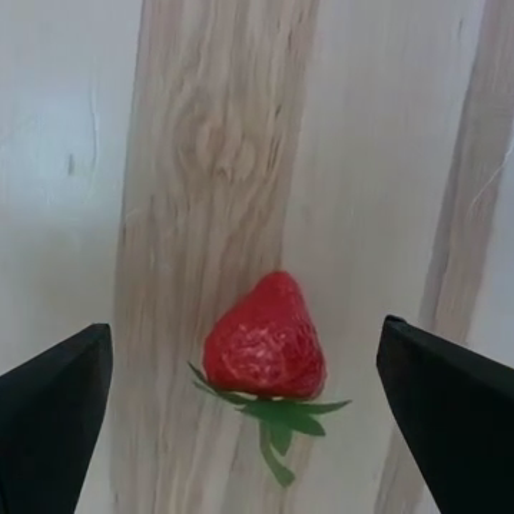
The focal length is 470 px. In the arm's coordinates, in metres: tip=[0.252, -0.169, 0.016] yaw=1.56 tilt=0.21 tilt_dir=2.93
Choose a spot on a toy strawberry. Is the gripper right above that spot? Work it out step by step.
Toy strawberry: at (262, 362)
Where the gripper would land: (241, 340)
Offset right in the image ≈ 0.005 m
Offset up in the image ≈ -0.005 m
Image right, in the arm's axes = (cos(yaw), sin(yaw)) = (cos(1.56), sin(1.56)) = (0.011, 1.000)
Image up, in the arm's axes = (-sin(yaw), cos(yaw)) = (-1.000, 0.011)
Move = offset right × image right + offset up × image up = 0.005 × (0.011, 1.000) + (-0.005) × (-1.000, 0.011) = (0.005, 0.005) m
Goal = tip + move = (0.252, -0.169) + (0.005, 0.005) = (0.257, -0.164) m
Length of the move = √(0.005² + 0.005²) = 0.007 m
Lined up (within 0.02 m)? 0.007 < 0.02, so yes
